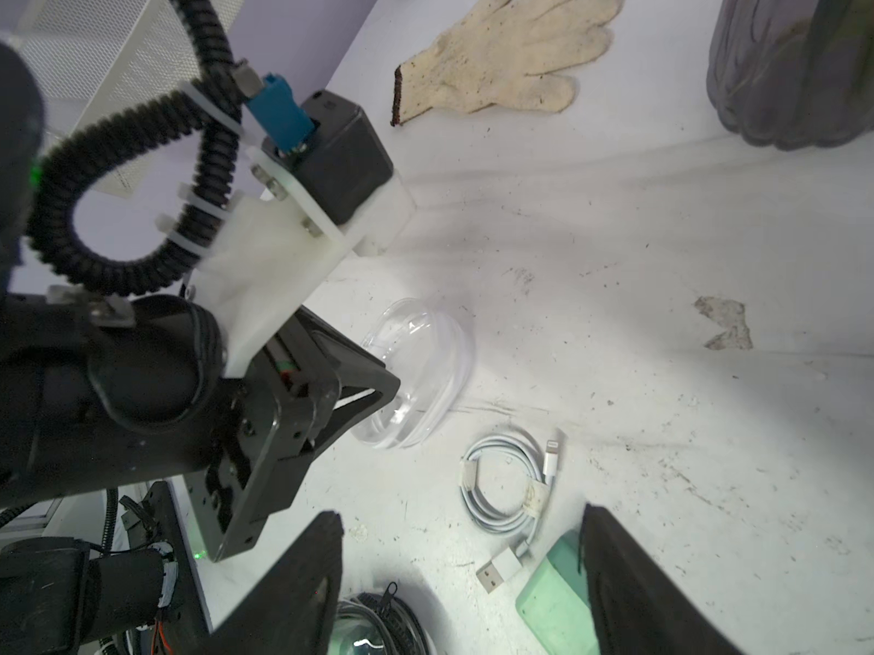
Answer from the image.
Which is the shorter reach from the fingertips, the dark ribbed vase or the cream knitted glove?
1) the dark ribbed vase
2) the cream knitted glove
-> 1
